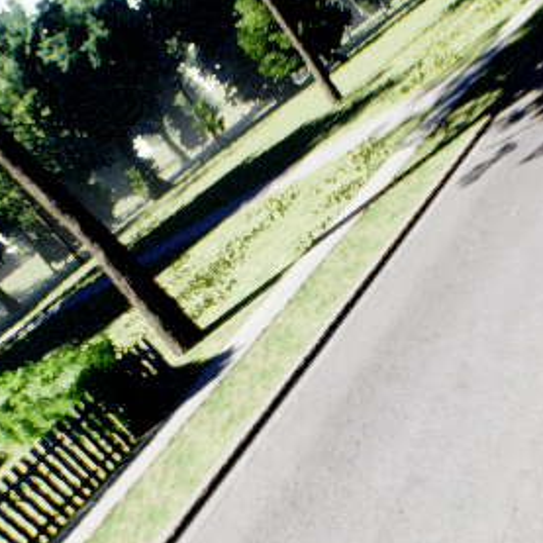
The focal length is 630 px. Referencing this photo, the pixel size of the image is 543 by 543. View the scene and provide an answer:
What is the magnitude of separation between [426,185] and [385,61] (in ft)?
97.3

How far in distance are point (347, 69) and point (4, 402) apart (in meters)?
47.1

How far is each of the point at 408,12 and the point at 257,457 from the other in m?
66.0

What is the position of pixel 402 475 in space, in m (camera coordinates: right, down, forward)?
(1.23, 1.91, 5.59)

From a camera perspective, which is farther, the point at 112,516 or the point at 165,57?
the point at 165,57

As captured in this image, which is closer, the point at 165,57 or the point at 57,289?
the point at 57,289

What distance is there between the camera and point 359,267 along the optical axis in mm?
10897

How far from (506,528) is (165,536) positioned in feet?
14.8

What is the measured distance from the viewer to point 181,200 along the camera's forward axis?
56041 mm

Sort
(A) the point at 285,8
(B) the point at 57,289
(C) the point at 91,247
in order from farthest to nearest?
1. (B) the point at 57,289
2. (A) the point at 285,8
3. (C) the point at 91,247

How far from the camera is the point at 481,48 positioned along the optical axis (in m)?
21.7

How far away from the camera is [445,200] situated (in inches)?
442

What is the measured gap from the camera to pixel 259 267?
53.4ft

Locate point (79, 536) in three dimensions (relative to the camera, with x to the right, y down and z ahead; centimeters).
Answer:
(-284, 395, 914)

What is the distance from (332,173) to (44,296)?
5992 cm

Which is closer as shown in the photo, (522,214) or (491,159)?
(522,214)

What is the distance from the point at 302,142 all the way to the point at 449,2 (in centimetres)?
1918

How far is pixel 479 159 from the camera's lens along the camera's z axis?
11927mm

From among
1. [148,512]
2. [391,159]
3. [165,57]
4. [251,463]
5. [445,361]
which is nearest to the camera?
[445,361]

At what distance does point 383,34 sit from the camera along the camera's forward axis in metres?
63.9

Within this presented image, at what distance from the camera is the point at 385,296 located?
9.40 m

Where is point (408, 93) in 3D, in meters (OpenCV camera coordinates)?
(5.16, -6.48, 23.84)

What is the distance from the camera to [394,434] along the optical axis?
245 inches
